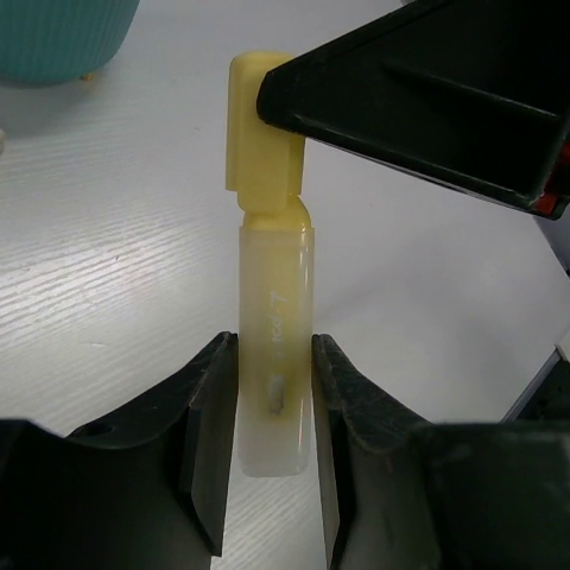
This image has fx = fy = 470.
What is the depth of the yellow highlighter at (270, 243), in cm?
14.2
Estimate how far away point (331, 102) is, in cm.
12.6
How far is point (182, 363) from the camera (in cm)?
28.7
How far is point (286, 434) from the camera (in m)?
0.148
